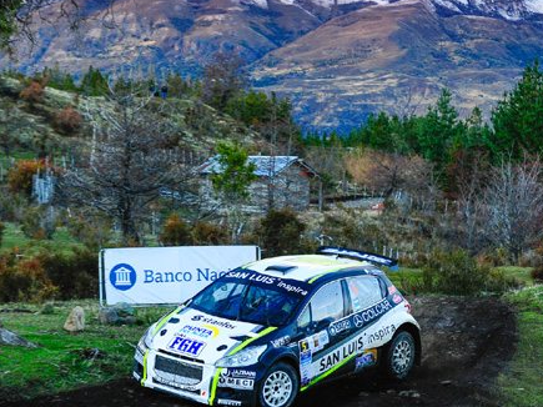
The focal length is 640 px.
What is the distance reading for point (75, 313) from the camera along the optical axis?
13.1m

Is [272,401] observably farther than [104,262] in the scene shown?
No

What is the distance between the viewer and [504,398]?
982 centimetres

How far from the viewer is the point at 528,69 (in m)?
56.5

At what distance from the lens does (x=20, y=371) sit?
31.8 feet

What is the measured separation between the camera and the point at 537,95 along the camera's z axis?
5417 centimetres

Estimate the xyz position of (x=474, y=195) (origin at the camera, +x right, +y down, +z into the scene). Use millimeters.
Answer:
(16701, -657, 51939)

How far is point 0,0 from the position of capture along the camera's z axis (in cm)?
1026

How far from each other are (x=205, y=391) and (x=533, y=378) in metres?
6.02

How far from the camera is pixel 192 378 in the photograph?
860cm

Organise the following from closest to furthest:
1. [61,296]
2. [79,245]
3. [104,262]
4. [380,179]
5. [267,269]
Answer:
[267,269] < [104,262] < [61,296] < [79,245] < [380,179]

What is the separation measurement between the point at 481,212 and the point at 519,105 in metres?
16.6

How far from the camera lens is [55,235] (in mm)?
33976

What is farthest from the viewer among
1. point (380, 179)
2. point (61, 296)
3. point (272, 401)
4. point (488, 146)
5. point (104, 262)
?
point (380, 179)

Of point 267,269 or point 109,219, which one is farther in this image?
point 109,219

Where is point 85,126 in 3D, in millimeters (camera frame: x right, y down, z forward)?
(-21697, -9024, 76463)

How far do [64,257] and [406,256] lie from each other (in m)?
17.8

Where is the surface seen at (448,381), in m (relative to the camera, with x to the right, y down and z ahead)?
(2.98, 2.98, 10.77)

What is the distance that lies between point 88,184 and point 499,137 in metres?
39.6

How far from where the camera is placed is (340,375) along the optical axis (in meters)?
9.68

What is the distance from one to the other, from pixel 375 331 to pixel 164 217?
129 feet

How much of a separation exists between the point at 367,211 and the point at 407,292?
42.5 m

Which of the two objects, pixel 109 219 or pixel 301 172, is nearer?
pixel 109 219
